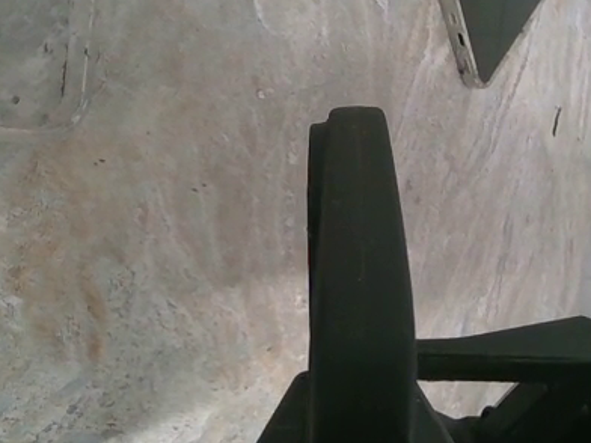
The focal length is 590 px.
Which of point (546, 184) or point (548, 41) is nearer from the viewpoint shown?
point (548, 41)

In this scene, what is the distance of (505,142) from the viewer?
388mm

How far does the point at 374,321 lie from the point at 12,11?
0.427 feet

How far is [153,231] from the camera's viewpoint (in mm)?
190

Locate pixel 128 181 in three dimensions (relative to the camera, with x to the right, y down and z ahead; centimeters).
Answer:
(-4.9, -1.2, 18.1)

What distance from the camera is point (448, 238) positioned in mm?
345

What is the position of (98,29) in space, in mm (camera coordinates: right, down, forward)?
(-54, -53, 166)

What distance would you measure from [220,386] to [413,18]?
191 millimetres

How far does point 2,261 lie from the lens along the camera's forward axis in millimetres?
157

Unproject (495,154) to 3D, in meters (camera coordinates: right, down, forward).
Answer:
(0.131, -0.044, 0.378)

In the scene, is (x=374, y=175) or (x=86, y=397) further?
(x=86, y=397)

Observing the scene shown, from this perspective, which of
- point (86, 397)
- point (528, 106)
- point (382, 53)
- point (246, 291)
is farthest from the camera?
point (528, 106)

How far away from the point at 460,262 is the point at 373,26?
166 mm

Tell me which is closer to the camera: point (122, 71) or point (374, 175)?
point (374, 175)

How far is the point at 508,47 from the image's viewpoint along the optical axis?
1.128ft

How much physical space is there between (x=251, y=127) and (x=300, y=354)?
0.331 ft

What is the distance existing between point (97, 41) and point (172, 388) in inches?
4.47

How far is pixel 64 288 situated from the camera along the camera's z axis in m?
0.17

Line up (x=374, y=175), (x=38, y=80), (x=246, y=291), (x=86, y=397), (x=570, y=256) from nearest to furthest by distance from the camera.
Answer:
(x=374, y=175) < (x=38, y=80) < (x=86, y=397) < (x=246, y=291) < (x=570, y=256)

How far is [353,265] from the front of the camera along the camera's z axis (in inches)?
2.82

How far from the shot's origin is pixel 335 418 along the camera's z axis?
0.07 m

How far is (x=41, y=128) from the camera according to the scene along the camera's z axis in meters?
0.16

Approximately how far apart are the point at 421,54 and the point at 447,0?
33 mm
